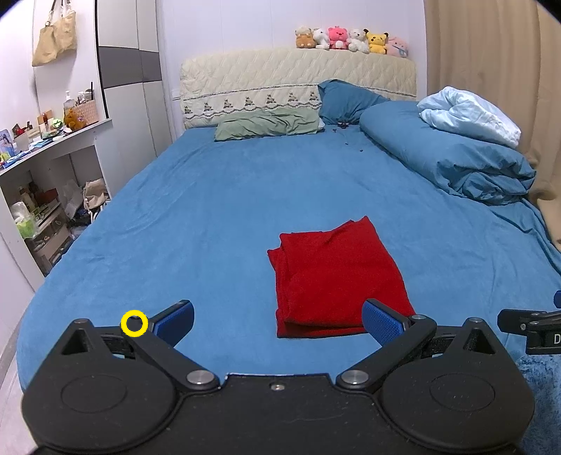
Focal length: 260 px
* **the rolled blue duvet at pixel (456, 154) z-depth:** 0.693 m.
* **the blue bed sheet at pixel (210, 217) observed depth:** 0.695 m.
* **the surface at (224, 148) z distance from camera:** 1.300 m.
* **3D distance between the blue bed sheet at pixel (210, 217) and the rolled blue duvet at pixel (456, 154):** 0.827 m.
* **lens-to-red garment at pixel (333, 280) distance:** 0.472 m.
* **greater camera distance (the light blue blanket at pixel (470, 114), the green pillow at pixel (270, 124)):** The green pillow.
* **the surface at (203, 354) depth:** 0.357 m.
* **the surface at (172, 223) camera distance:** 0.685 m.
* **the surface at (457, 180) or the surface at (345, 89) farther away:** The surface at (345, 89).
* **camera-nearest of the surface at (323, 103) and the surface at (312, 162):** The surface at (312, 162).
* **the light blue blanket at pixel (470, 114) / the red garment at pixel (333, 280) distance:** 0.843 m.
